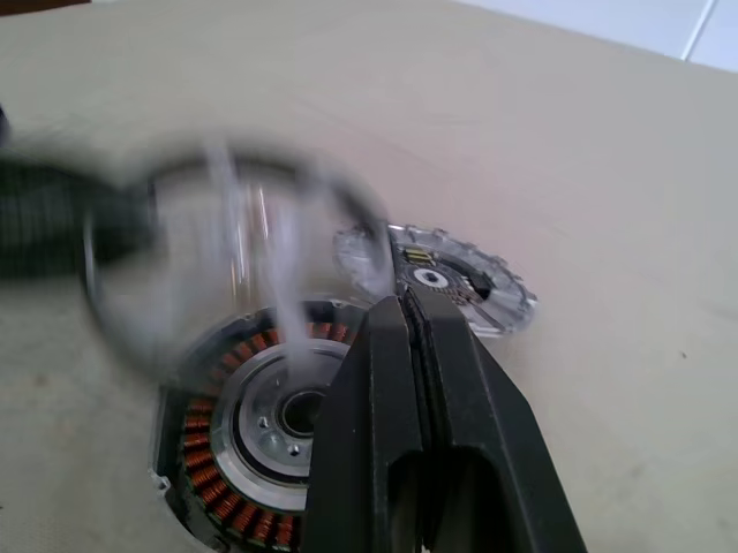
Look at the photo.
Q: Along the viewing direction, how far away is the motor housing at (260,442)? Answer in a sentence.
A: It's roughly 13.4 cm from the lens.
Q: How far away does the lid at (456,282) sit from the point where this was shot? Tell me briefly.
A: Somewhere near 19.8 cm.
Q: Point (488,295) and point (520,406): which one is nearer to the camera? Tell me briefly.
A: Going with point (520,406).
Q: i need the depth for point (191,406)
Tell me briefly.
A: Somewhere near 14.1 cm.
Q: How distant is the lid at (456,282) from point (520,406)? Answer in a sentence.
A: The distance is about 13.7 cm.
